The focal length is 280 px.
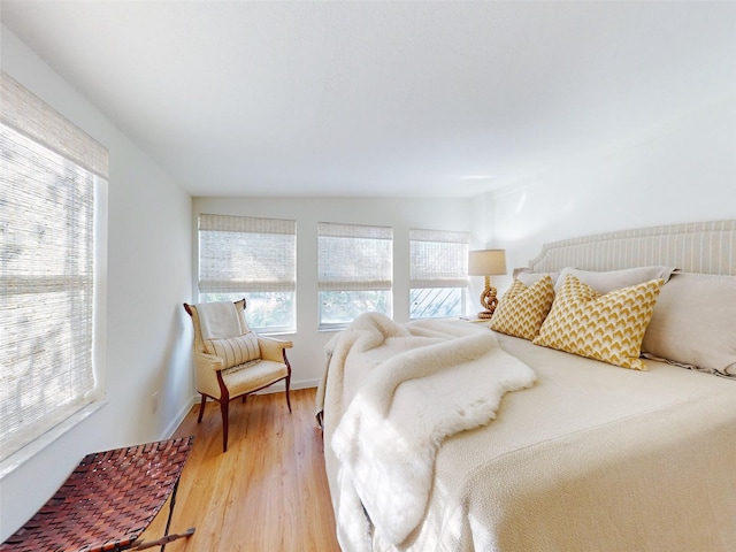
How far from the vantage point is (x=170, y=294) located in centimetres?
238

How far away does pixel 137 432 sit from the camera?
1.80 meters

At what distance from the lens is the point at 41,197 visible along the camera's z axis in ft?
3.78

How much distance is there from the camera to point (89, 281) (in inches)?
55.8

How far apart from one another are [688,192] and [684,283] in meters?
0.78

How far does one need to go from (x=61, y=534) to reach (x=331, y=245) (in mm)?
2754

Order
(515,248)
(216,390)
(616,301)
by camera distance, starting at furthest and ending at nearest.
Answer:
(515,248), (216,390), (616,301)

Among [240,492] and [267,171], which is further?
[267,171]

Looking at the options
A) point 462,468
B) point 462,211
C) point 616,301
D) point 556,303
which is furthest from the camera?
point 462,211

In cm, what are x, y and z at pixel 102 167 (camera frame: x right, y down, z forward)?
(-138, -57, 148)

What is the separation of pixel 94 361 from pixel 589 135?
334 centimetres

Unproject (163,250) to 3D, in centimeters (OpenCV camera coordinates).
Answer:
(-162, -21, 226)

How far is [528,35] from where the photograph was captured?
3.68 ft

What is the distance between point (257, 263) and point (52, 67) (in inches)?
82.1

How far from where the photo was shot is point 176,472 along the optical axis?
4.15 ft

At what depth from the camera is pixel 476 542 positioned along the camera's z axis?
61cm

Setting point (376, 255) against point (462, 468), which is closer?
point (462, 468)

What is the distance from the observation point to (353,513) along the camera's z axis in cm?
117

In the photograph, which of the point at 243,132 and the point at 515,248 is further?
the point at 515,248

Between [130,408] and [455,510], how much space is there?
1982 mm

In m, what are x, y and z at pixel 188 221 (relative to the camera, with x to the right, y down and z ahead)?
(-1.80, -0.55, 2.84)

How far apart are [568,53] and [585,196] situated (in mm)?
1624

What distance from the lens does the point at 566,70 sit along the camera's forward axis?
4.38 ft
